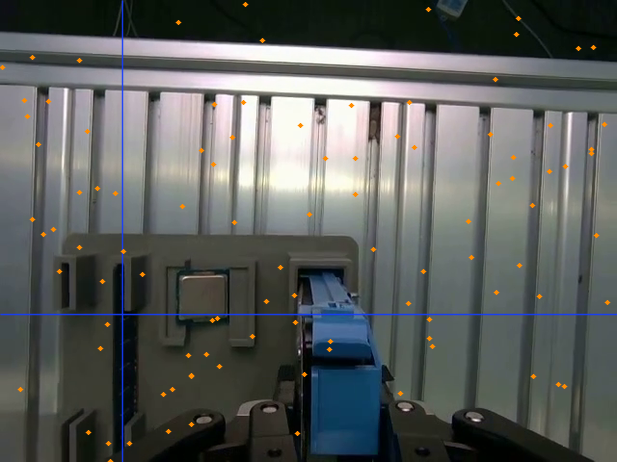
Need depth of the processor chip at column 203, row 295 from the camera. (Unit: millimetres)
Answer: 257 mm
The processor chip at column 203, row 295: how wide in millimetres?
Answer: 32 mm
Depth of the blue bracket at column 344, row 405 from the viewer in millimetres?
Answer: 115 mm
